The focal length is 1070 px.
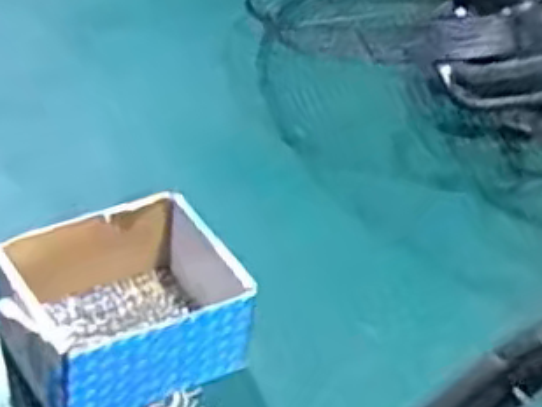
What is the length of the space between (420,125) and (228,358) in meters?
0.31

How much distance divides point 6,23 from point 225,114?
24.5cm

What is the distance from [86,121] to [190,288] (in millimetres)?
205

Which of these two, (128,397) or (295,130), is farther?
(295,130)

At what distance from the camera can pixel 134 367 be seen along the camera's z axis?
626 millimetres

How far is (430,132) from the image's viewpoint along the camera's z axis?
34.98 inches

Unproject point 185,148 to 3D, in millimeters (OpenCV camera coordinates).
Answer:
(-69, -44, 853)

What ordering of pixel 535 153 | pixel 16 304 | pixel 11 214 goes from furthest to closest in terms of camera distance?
pixel 535 153
pixel 11 214
pixel 16 304

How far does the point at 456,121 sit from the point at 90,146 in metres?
0.30

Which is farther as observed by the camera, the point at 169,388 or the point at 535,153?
the point at 535,153

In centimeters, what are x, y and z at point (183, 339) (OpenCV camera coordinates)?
(-5.2, 8.0, 63.2)

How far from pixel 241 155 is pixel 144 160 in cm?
7.7

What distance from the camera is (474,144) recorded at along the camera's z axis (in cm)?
88.3

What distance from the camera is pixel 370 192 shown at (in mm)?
862

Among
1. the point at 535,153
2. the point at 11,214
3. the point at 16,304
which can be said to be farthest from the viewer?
the point at 535,153

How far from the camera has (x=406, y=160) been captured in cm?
87.5

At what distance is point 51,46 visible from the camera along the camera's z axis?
3.087 ft

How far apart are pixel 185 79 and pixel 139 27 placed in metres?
0.09

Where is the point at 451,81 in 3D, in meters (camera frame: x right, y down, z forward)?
(0.138, -0.094, 0.839)

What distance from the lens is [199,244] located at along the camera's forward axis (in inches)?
28.84

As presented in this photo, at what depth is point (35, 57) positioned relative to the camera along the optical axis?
93.2 cm

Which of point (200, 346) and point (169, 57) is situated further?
point (169, 57)

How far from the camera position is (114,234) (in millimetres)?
690
